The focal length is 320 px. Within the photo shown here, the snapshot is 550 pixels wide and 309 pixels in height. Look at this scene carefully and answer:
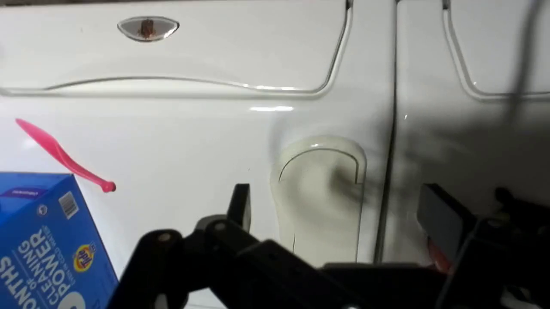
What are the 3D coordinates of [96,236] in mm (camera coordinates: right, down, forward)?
(-329, 148, 576)

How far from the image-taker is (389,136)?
424 mm

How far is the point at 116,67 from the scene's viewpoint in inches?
17.92

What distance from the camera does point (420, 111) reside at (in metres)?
0.414

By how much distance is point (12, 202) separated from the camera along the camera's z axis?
1.482 feet

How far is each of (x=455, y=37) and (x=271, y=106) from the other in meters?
0.254

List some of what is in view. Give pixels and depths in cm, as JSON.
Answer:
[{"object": "cream dispenser cover", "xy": [320, 214], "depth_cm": 47.7}]

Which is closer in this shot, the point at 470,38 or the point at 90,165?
the point at 470,38

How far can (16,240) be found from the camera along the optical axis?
16.80 inches

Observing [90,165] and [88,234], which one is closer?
[90,165]

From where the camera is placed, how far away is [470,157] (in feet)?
1.386

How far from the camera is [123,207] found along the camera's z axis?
543mm

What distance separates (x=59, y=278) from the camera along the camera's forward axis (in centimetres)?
49.6

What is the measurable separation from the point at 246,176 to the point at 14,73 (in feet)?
1.264

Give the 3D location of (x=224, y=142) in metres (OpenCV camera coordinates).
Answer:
(-0.077, -0.019, 0.458)

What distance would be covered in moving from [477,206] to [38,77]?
67.0 centimetres

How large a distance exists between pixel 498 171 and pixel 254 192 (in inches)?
13.36

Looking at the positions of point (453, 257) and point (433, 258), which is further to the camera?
point (433, 258)
